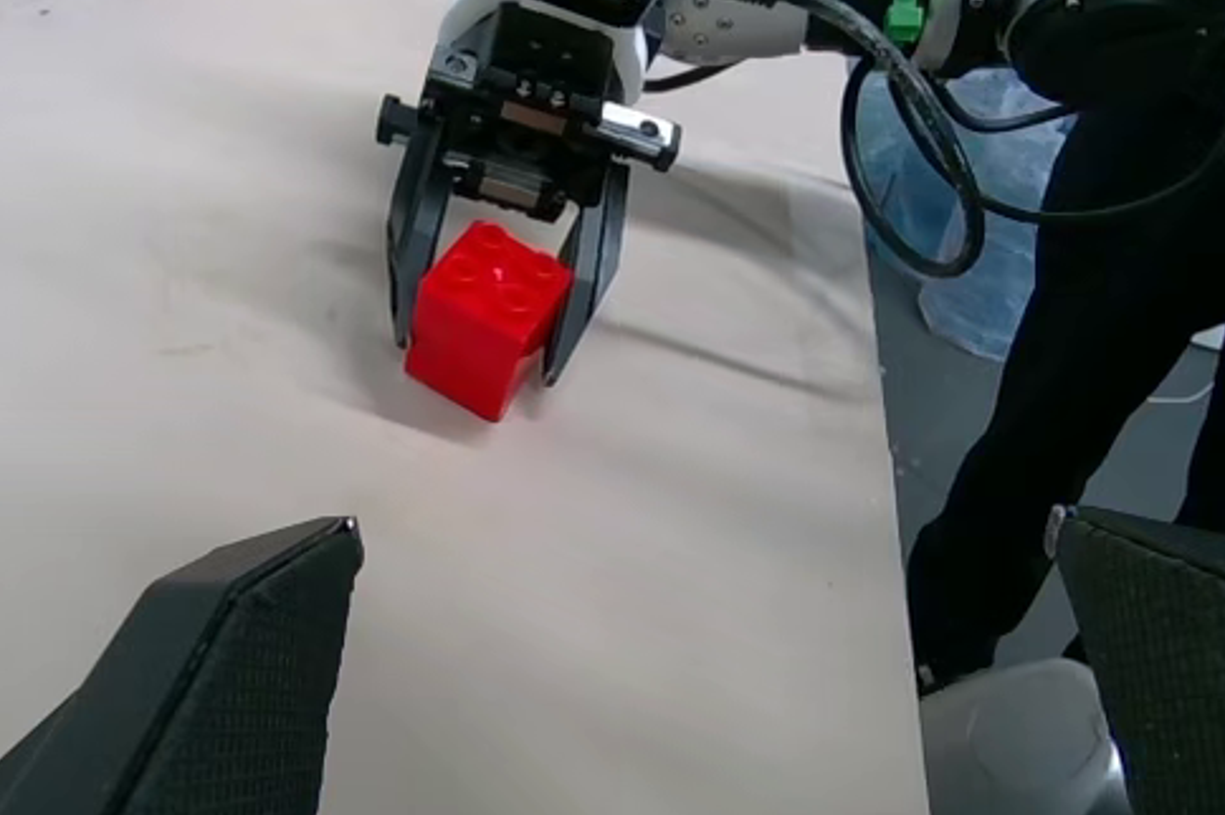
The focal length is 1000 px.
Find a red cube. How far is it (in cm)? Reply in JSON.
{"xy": [494, 294], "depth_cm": 27.1}
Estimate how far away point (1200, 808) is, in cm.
7.7
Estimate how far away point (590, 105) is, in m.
0.286
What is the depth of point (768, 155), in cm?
45.5
